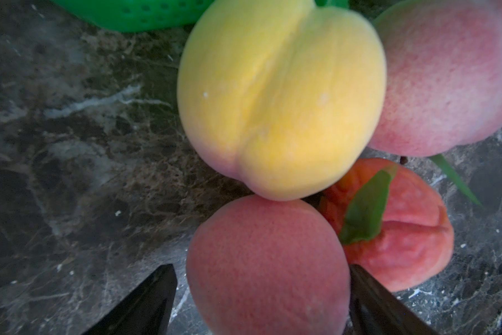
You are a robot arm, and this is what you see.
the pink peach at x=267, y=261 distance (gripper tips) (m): 0.032
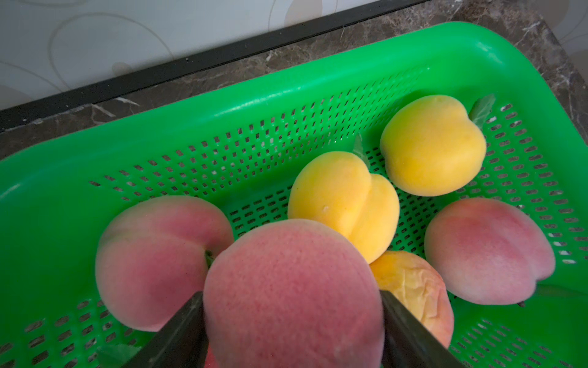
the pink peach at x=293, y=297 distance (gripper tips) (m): 0.029
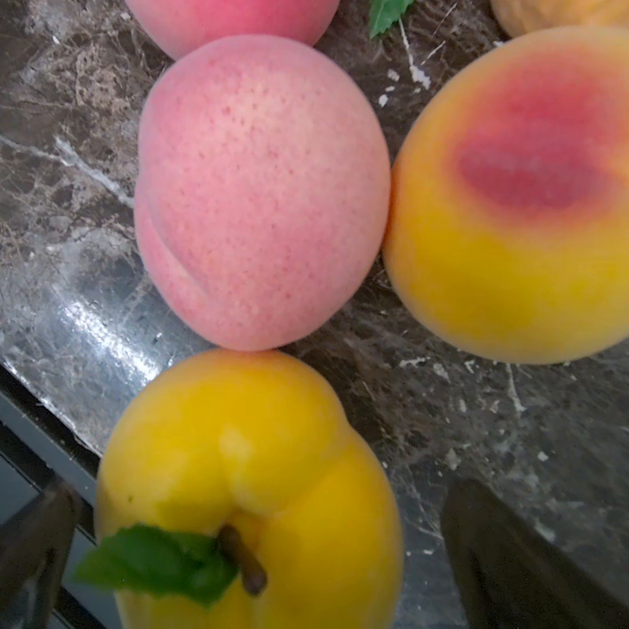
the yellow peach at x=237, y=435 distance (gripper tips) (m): 0.021
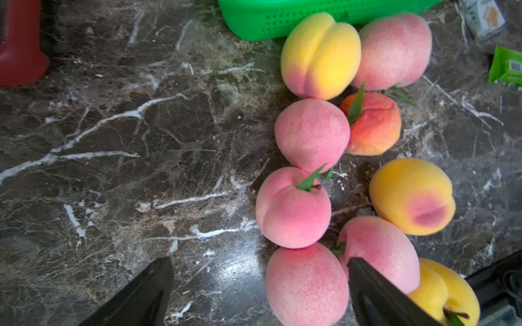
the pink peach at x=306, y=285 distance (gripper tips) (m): 0.098
